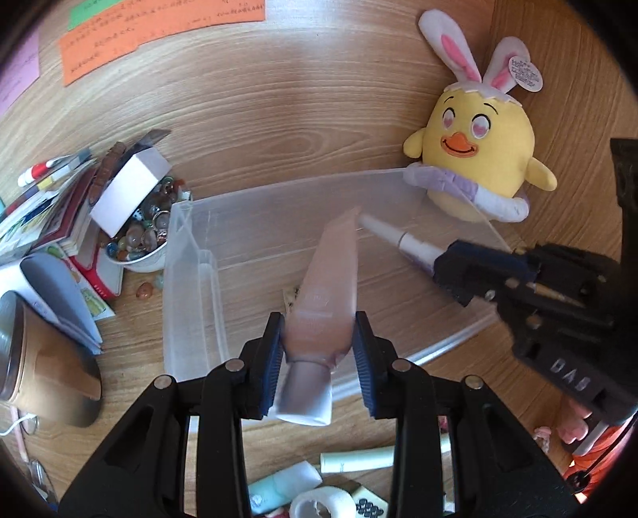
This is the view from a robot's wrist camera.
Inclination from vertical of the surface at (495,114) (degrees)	43
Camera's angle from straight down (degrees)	37
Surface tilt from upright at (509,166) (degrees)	21
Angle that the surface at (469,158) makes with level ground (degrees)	65
